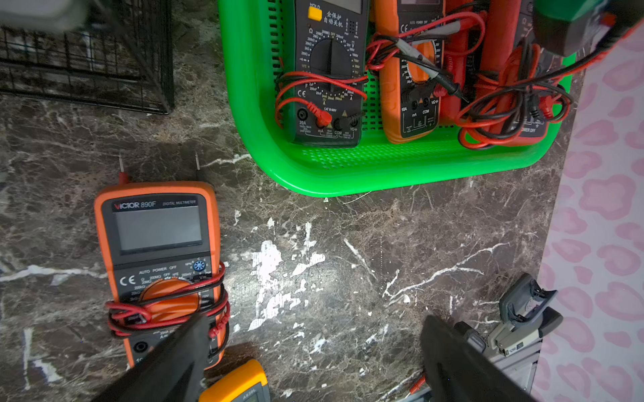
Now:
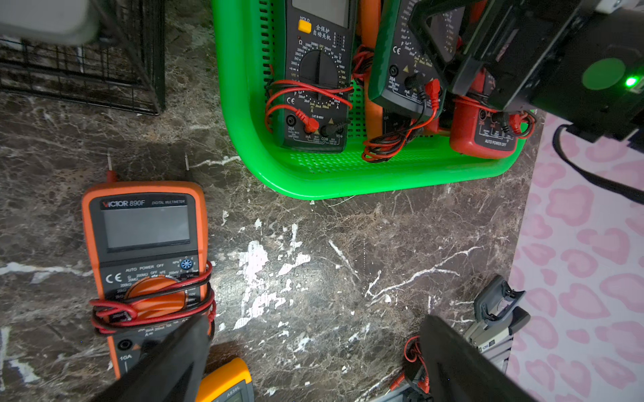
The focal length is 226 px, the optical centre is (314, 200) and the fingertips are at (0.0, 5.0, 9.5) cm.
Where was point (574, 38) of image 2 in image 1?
out of view
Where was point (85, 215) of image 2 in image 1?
[98, 217]
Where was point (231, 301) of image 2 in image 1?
[246, 302]
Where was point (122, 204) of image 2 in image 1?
[133, 205]
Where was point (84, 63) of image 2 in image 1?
[94, 64]
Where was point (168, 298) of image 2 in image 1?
[182, 301]
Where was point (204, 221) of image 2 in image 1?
[215, 222]
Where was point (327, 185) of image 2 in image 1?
[341, 181]
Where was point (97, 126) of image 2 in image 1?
[108, 127]
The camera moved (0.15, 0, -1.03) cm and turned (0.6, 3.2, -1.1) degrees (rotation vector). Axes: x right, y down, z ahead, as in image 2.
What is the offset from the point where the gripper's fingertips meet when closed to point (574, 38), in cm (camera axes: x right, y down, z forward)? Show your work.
Same point in image 1: out of view, so can't triangulate
Depth by eye ≈ 12.6 cm
Right of the camera ≈ 14.5 cm
Down from the camera ≈ -8.5 cm
From the fingertips = (right, down, depth) − fingertips = (14.5, -8.5, 12.6) − (0.0, 5.0, 9.5) = (14.5, -13.5, 3.1) cm
Would closing now pinch that exact spot? no
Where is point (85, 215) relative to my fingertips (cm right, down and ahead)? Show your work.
Same point in image 1: (98, 217)
Lens distortion: small
With the camera's turn undone = (98, 217) rotated by (-0.6, -3.2, 1.1) degrees = (72, 216)
Parallax in x = 72 − 85 = -13 px
Pixels from centre = 72 − 314 = -242 px
Depth = (focal length × move right − pixels from centre × move ahead) / parallax = (226 × 0.15 − (-242) × (-1.03)) / (-13) = (33.9 − 249.26) / (-13) = -215.36 / (-13) = 16.6 cm
Right of the camera = (x − centre x) × depth / focal length = (85 − 314) × 16.6 / 226 = -16.8 cm
Down from the camera = (y − centre y) × depth / focal length = (215 − 200) × 16.6 / 226 = 1.1 cm
From the fingertips = (right, down, depth) − fingertips = (-16.8, 1.1, 16.6) − (0.0, 5.0, 9.5) = (-16.8, -3.9, 7.1) cm
Would closing now pinch that exact spot? no
